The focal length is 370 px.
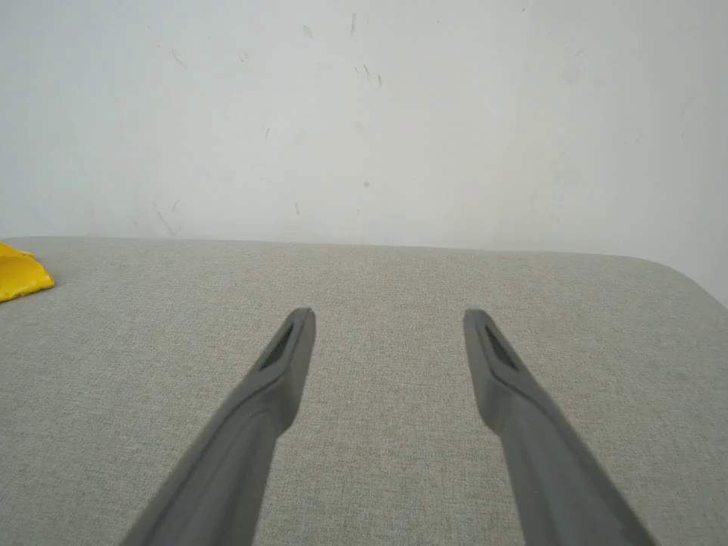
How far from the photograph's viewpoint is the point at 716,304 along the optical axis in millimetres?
378

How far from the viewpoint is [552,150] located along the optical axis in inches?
20.96

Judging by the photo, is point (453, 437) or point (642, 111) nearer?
point (453, 437)

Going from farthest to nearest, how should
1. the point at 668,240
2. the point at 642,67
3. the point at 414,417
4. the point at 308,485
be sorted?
the point at 668,240, the point at 642,67, the point at 414,417, the point at 308,485

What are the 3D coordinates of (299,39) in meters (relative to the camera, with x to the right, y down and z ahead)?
(-0.088, -0.321, 0.515)

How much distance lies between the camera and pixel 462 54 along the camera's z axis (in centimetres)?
48.9

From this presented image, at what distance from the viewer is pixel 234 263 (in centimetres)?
45.6

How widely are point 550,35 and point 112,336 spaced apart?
1.969 ft

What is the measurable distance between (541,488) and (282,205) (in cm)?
63.5

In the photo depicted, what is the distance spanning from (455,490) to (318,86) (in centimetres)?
52.8

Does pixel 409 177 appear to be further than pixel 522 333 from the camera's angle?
Yes

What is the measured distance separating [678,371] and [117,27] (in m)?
0.798

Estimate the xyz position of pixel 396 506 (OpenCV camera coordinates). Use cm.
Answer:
(1.8, 13.4, 21.2)

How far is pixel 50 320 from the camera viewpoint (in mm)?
366

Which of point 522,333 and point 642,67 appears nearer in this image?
point 522,333

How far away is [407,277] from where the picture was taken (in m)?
0.411

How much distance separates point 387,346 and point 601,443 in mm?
166

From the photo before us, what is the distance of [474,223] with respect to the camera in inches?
24.13

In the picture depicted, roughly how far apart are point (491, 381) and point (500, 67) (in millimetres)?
532

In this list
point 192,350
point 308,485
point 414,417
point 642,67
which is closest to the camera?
point 308,485

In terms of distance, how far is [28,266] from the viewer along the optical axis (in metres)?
0.421

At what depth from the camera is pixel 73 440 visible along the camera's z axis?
0.255m

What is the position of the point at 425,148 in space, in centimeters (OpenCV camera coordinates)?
(9.4, -19.0, 56.2)
